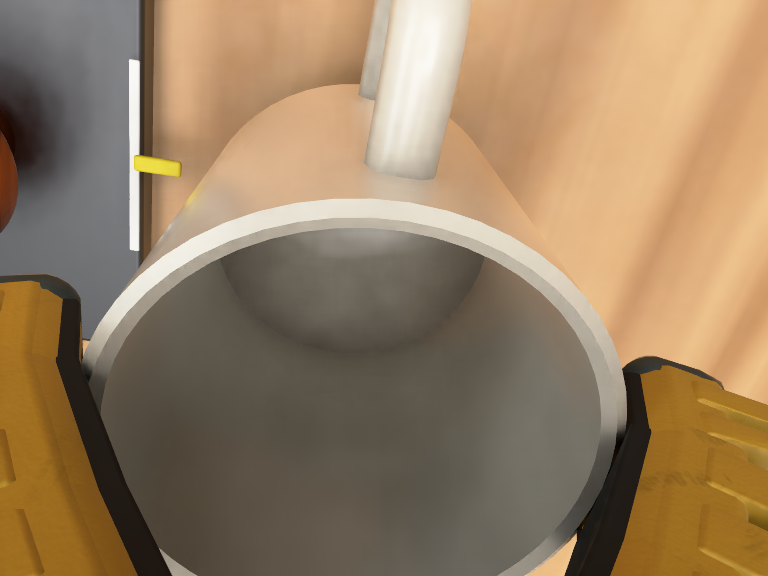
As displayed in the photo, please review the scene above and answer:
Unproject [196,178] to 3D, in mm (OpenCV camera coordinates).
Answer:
(-62, -36, 212)

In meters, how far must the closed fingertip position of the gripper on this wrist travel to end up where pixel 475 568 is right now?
0.04

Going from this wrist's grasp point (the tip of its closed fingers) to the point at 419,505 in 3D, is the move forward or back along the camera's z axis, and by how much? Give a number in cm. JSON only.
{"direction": "forward", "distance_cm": 2.3}

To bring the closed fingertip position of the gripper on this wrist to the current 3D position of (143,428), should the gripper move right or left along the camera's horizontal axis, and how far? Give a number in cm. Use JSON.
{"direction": "left", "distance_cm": 3.8}

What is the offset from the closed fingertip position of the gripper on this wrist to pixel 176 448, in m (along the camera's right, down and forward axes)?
(-0.035, 0.011, 0.010)

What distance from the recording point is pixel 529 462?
127mm

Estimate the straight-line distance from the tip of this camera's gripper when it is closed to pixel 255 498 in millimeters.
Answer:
38

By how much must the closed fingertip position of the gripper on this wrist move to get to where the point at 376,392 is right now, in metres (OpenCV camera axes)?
(0.003, 0.008, 0.060)

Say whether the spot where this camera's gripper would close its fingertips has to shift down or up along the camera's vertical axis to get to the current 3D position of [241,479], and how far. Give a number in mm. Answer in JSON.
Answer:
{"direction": "down", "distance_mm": 20}

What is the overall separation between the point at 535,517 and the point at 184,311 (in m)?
0.09

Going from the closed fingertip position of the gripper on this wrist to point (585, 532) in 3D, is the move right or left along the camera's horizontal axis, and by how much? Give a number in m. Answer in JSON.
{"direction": "right", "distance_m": 0.037}

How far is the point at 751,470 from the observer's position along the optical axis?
0.09 m

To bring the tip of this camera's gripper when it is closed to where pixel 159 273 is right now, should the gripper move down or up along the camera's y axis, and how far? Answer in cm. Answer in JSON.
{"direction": "up", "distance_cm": 2.2}

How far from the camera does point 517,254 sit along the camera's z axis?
86 mm

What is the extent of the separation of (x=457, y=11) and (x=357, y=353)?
0.12m

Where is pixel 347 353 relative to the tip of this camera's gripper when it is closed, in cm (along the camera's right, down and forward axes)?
(-0.6, -0.1, 7.7)

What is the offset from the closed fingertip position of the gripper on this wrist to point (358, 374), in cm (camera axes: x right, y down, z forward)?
(-0.2, 0.4, 6.8)

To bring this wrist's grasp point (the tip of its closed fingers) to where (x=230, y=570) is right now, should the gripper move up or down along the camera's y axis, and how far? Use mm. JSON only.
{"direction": "down", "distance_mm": 32}

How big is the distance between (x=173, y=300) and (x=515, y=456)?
7.8 centimetres

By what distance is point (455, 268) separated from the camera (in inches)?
7.15
